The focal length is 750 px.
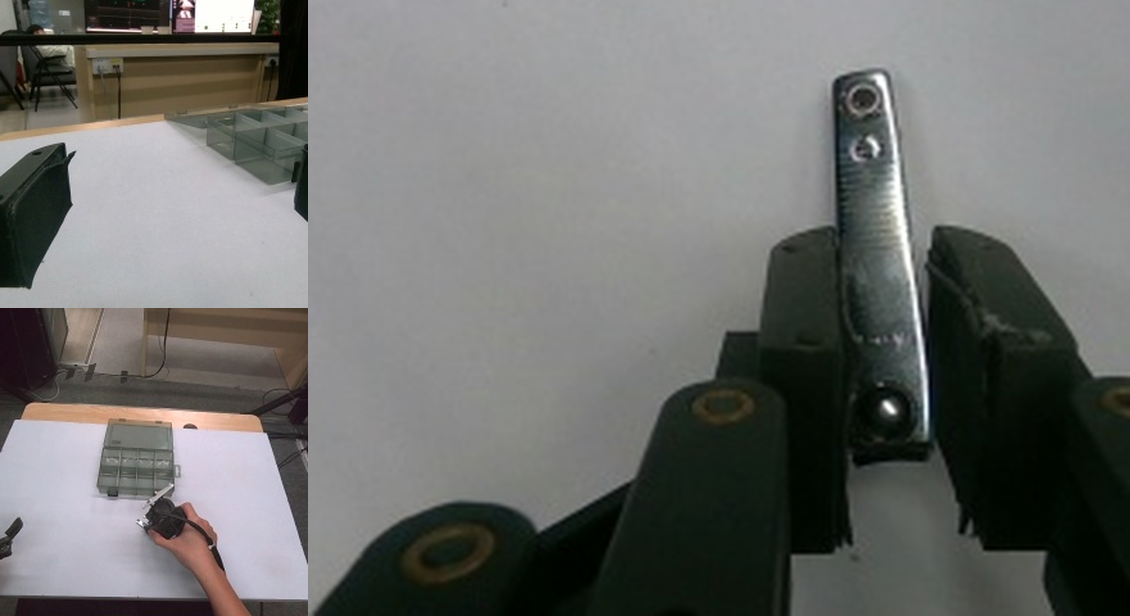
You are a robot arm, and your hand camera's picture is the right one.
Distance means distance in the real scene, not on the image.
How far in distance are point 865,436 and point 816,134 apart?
0.048m

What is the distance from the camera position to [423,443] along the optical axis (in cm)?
12.2

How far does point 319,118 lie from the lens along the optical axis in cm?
13.1

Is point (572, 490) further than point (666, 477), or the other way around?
point (572, 490)

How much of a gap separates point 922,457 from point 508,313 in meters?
0.067

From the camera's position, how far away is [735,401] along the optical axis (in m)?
0.075

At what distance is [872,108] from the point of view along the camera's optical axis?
0.108 metres

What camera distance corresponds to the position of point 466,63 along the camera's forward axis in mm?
127

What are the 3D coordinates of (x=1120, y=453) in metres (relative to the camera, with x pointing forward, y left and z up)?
(0.060, -0.035, -0.013)

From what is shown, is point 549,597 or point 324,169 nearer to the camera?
point 549,597

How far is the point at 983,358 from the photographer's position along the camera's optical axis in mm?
74

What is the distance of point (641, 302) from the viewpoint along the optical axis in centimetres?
11.7

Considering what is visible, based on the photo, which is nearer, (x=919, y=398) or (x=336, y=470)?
(x=919, y=398)

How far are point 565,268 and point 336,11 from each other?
5.9cm

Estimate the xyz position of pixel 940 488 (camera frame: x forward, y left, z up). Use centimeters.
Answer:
(10.5, -3.2, -2.6)

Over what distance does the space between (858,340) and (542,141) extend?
6.2 cm

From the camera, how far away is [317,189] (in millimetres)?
129

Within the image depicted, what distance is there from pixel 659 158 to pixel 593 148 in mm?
11

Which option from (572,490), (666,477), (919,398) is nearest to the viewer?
(666,477)

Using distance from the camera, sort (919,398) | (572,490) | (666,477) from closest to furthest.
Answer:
(666,477), (919,398), (572,490)

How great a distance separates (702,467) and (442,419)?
0.069 m

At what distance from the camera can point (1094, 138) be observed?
0.347 feet

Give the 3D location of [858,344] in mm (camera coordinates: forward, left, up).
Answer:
(94, -18, -5)
